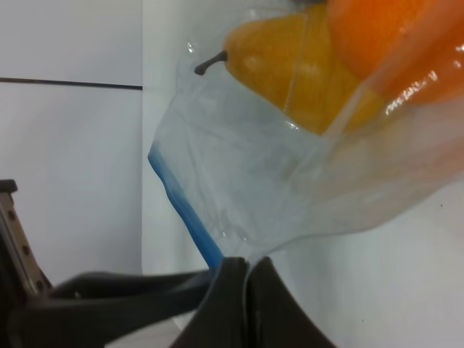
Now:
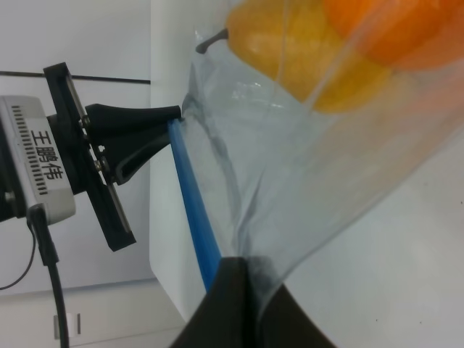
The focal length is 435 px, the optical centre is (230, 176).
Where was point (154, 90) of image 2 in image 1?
[147, 96]
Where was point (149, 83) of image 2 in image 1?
[141, 88]
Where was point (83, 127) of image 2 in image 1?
moved
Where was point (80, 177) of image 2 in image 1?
moved
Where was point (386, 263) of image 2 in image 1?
[373, 266]
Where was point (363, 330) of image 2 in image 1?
[352, 333]
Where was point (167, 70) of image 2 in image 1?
[158, 76]
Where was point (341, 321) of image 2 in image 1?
[331, 324]
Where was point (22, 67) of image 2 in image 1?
[12, 73]
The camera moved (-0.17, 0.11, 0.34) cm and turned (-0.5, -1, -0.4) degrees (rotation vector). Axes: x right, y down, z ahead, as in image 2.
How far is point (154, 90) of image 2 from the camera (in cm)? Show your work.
In image 1: (147, 96)
Lens distortion: small
With the camera's turn undone = (147, 96) rotated by (0.5, 1, 0.4) degrees = (155, 92)
Parallax in y = 92 − 90 = 2 px, too small to triangulate
Depth by eye ≈ 67.5 cm
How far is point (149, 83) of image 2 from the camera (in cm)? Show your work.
In image 1: (141, 88)
Lens distortion: small
With the camera's turn undone = (141, 88) rotated by (0.5, 1, 0.4) degrees = (149, 84)
Parallax in y = 84 − 83 = 1 px, too small to triangulate
Depth by eye ≈ 72.4 cm
